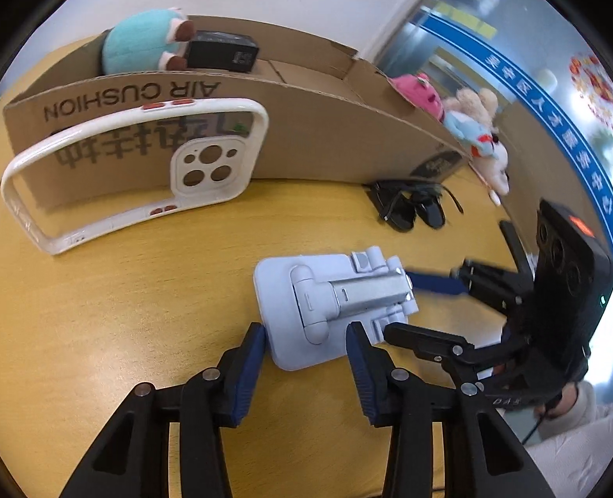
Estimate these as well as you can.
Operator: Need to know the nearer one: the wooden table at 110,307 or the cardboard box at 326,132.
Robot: the wooden table
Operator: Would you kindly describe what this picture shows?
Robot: Black gripper fingers reach toward a folded pale blue stand, with a white phone case, dark glasses and an open carton holding soft toys behind it, and another black gripper at the right.
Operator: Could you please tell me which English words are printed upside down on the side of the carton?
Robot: AIR CUSHION
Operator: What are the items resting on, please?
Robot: A yellowish-brown wooden tabletop
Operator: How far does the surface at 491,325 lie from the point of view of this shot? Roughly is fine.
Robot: approx. 228 millimetres
